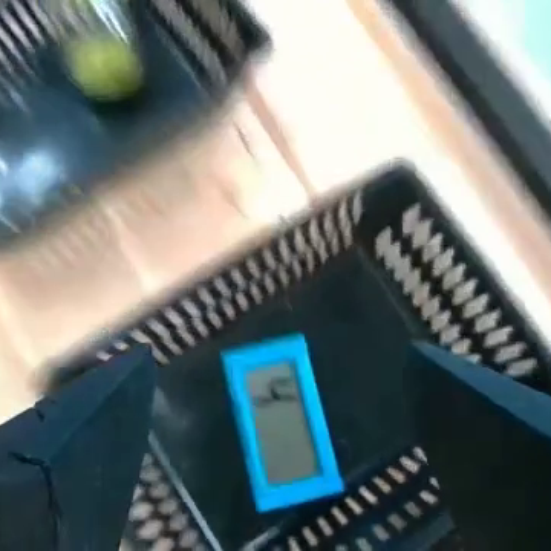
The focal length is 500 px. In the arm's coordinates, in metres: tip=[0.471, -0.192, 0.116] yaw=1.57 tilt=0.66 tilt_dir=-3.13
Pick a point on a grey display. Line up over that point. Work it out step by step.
Grey display: at (283, 435)
Spot straight below the gripper: (269, 391)
Gap right in the picture ≈ 0.005 m
Gap up in the picture ≈ -0.017 m
Picture right, in the arm's axes = (cos(yaw), sin(yaw)) = (cos(1.57), sin(1.57)) = (0.001, 1.000)
Picture up, in the arm's axes = (-sin(yaw), cos(yaw)) = (-1.000, 0.001)
Move = gap right · picture right + gap up · picture up = 0.005 · (0.001, 1.000) + (-0.017) · (-1.000, 0.001) = (0.017, 0.005) m
Target = tip + move = (0.471, -0.192) + (0.017, 0.005) = (0.488, -0.187) m
Length of the move = √(0.017² + 0.005²) = 0.018 m
Already lined up (within 0.02 m)? 0.018 < 0.02, so yes
